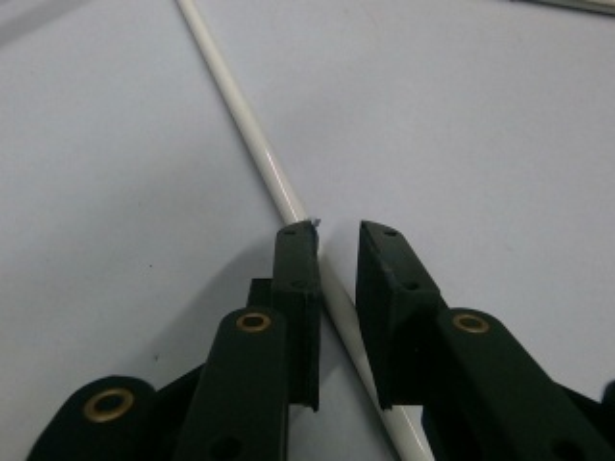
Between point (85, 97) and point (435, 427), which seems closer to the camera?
point (435, 427)

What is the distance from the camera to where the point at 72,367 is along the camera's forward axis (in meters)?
0.10

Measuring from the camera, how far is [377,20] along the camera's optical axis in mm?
156

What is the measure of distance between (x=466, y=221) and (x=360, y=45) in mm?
74

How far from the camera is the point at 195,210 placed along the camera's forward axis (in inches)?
4.72

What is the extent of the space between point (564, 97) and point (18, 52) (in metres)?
0.19

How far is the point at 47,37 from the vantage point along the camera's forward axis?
133mm

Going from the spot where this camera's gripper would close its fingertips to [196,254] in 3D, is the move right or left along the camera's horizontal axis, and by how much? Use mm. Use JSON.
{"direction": "left", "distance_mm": 38}

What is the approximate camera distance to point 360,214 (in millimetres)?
127

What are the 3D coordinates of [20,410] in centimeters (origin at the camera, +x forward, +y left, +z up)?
(9.6, 6.8, -4.2)

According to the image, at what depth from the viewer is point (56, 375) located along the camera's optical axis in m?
0.10

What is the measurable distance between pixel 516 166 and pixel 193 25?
0.395 feet

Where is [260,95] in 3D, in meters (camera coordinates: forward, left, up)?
(0.137, 0.016, 0.045)

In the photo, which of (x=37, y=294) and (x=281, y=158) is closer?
(x=37, y=294)

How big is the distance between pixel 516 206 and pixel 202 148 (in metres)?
0.10

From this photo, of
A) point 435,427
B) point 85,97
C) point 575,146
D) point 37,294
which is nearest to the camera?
point 435,427

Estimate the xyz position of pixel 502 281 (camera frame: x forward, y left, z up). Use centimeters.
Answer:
(12.6, -5.9, -1.5)

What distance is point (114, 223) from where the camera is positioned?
0.377ft

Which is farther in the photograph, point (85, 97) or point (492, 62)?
point (492, 62)

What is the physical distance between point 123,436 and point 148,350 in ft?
0.19

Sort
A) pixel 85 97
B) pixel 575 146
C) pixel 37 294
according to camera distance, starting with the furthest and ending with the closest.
pixel 575 146, pixel 85 97, pixel 37 294

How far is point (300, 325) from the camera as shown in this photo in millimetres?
74

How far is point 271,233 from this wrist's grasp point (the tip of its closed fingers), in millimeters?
20

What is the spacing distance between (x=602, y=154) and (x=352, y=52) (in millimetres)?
96

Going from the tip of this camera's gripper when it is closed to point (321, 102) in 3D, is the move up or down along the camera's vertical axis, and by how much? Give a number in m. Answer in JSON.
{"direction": "up", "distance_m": 0.050}

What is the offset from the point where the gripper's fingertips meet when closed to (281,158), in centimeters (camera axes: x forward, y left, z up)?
(1.6, 1.6, 3.0)

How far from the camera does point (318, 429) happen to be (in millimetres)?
97
